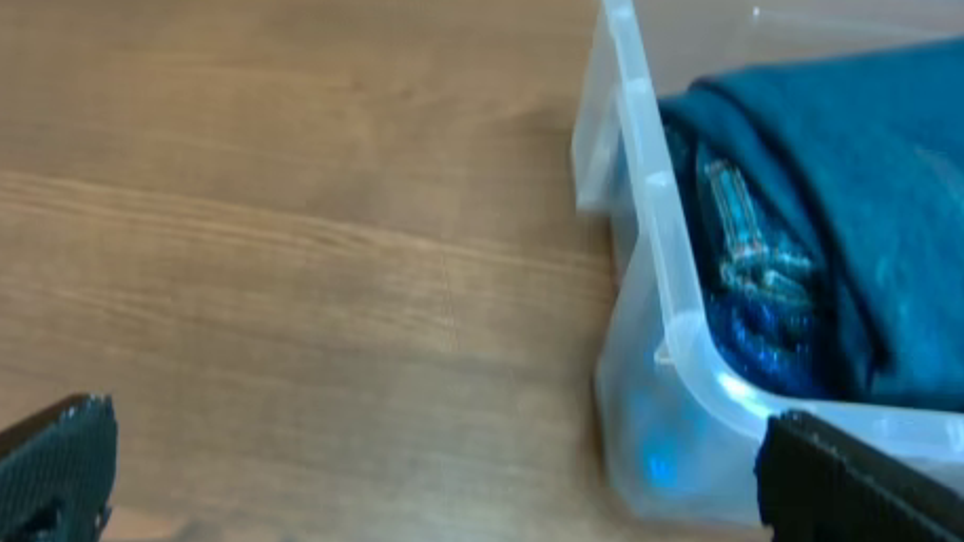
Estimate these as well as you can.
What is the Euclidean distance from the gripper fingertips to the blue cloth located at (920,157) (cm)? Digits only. 26.0
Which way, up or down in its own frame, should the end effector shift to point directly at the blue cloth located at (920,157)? down
